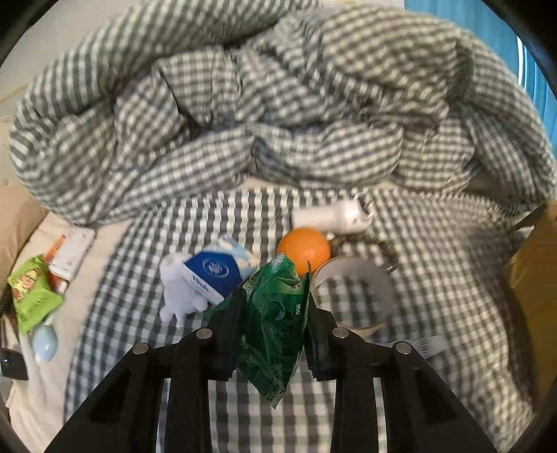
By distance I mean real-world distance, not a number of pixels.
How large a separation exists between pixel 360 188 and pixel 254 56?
270mm

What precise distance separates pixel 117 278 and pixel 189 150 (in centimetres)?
20.7

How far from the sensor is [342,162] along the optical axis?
0.30 metres

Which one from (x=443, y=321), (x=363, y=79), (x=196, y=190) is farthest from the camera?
(x=196, y=190)

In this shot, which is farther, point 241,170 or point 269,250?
point 241,170

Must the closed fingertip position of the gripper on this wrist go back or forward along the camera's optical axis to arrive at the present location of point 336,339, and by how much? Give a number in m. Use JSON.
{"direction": "back", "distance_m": 0.056}

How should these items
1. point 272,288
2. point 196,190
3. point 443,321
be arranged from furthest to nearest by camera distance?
point 196,190 > point 443,321 > point 272,288

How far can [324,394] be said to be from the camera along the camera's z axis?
0.14 metres

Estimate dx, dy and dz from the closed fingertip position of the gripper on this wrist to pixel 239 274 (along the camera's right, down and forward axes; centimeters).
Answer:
(-3.0, 0.1, 7.8)

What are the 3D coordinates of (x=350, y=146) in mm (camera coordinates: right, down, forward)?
(122, -140, 291)

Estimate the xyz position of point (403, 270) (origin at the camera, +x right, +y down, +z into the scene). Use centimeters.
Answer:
(16.2, 3.9, 22.4)

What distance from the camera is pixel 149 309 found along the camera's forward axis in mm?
204

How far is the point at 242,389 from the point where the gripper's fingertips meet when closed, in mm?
100

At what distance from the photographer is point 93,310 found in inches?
7.12

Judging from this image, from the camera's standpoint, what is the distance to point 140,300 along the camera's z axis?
21.1 cm

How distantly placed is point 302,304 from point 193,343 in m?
0.05

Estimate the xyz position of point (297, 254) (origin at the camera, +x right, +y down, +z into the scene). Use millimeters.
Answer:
(26, 16, 211)

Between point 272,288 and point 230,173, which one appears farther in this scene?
point 230,173

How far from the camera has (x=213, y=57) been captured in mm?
232

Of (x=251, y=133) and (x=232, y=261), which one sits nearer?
(x=232, y=261)

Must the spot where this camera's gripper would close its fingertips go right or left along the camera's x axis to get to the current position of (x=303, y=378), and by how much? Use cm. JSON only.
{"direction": "right", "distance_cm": 2.8}

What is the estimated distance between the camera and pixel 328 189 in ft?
1.06

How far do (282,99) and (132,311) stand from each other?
34.0 cm

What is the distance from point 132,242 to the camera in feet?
0.85

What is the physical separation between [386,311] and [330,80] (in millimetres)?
293

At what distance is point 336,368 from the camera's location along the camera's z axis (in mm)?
65

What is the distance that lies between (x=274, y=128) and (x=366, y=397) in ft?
1.08
